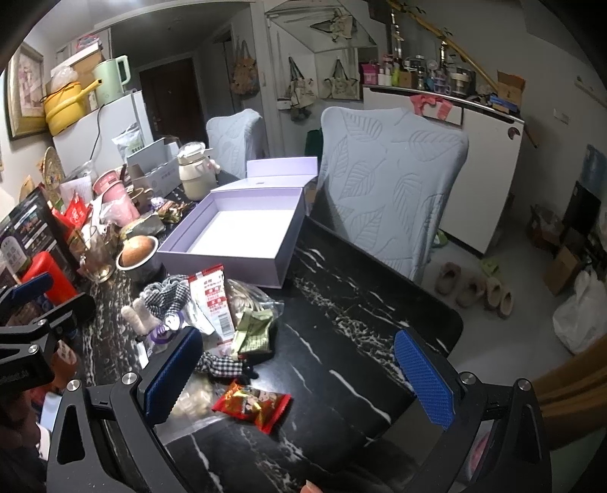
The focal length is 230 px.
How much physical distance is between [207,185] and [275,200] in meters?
0.235

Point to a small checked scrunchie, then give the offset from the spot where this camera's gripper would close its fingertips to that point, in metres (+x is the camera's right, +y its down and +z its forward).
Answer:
(224, 366), offset (-0.084, 0.083, 0.102)

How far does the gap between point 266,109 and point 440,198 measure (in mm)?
1910

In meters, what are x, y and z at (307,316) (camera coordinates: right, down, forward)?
(0.011, 0.077, 0.304)

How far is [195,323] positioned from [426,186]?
544 millimetres

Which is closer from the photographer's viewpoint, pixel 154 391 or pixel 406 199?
pixel 154 391

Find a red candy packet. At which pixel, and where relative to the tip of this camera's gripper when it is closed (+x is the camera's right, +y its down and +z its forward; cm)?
(252, 404), offset (-4.6, 10.6, 6.5)

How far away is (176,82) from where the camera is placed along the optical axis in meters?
2.524

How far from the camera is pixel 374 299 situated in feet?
1.029

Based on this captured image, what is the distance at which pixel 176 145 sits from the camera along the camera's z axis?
0.706 m

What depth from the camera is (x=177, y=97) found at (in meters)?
2.682

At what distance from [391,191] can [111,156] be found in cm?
118.5

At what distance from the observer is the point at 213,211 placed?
516mm

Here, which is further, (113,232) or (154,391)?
(113,232)

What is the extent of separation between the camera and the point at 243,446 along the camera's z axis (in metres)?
0.181

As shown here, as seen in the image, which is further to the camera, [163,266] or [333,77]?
[333,77]

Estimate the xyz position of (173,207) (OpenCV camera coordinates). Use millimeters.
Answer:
(-320, -131, 523)

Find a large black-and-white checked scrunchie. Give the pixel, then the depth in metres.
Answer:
[167,294], 0.289 metres

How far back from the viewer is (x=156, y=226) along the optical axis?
48.5 cm

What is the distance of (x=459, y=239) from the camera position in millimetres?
1372
